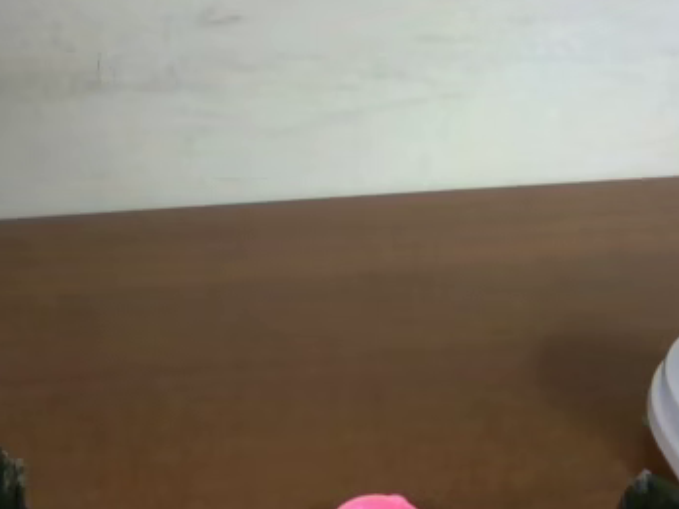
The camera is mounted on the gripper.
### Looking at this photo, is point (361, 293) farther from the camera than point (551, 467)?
yes

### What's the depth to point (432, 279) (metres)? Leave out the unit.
0.484

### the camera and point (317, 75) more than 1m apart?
no

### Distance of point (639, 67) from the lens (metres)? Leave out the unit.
0.600

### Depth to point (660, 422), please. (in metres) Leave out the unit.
0.314

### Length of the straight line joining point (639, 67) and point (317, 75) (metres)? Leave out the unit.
0.301

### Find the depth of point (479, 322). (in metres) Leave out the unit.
0.431

